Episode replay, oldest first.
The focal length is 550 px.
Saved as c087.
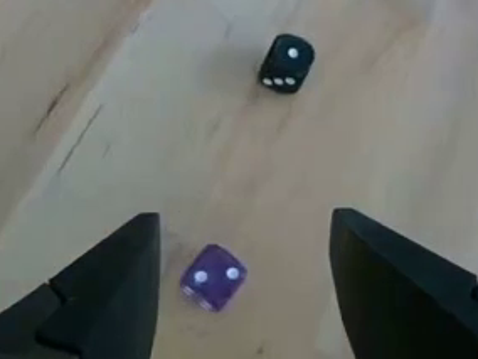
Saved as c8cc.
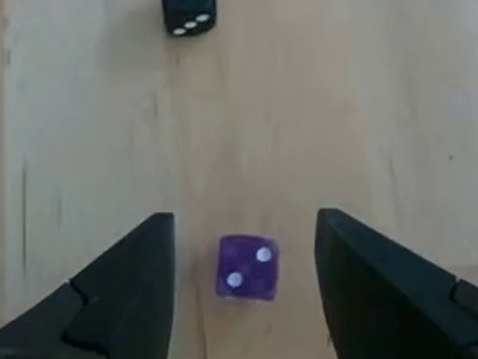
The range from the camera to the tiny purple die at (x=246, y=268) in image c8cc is 12.0cm.
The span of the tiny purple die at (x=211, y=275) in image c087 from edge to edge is 1.3cm.
